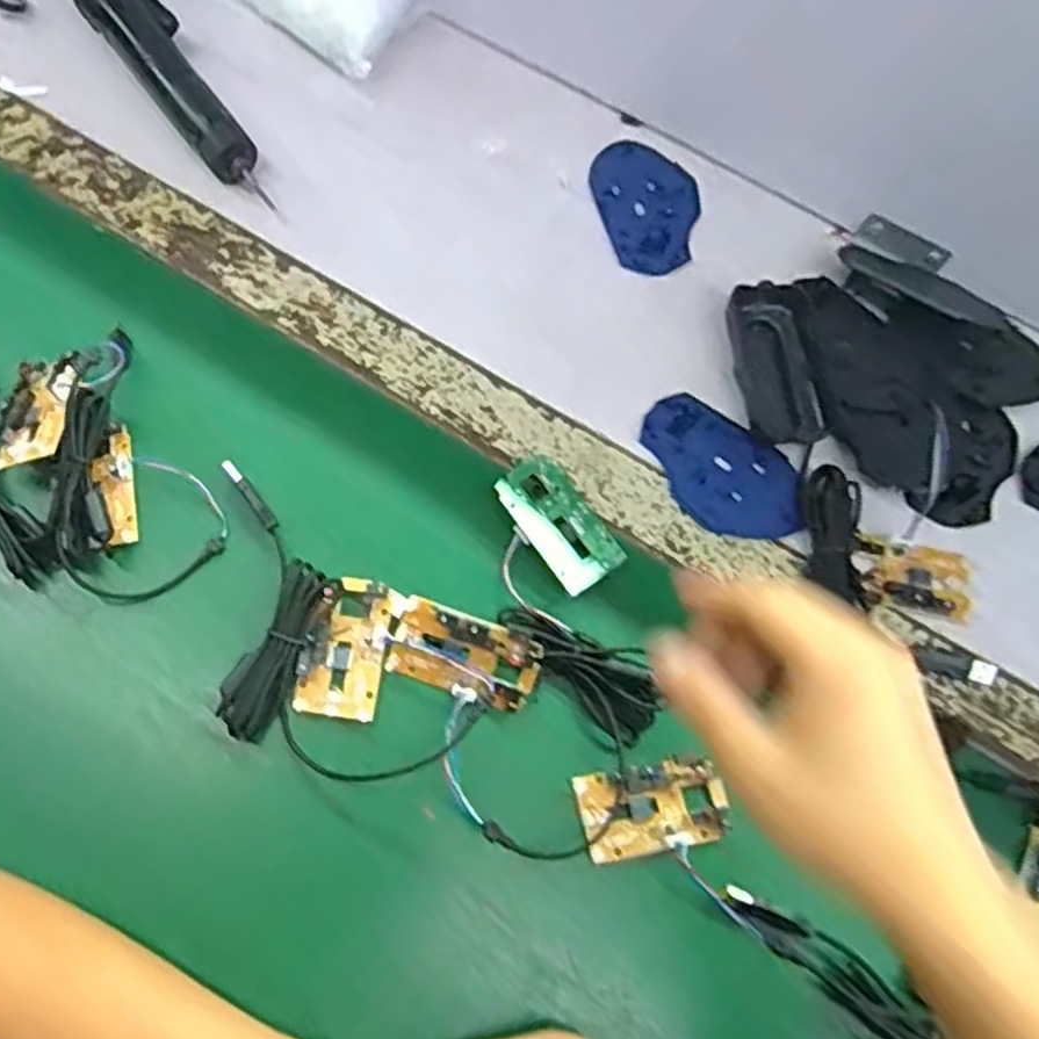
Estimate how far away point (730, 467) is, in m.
0.477
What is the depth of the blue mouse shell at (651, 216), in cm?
55.9
